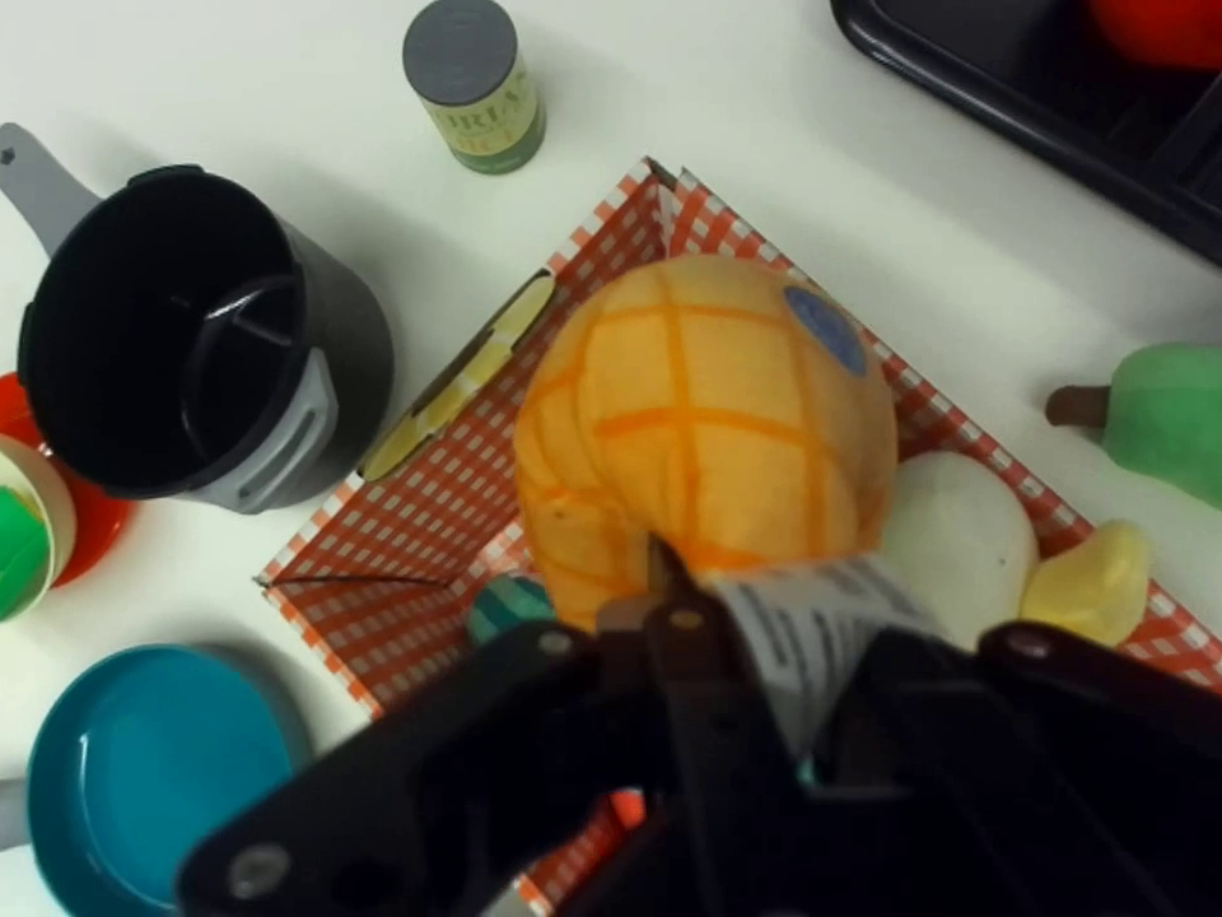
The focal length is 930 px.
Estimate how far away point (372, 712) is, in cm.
27.1
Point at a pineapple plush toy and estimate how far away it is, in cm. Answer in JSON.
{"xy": [723, 422], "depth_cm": 13.7}
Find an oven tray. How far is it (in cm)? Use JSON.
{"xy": [1118, 178], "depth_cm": 32.3}
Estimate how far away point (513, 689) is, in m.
0.110
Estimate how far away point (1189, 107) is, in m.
0.344
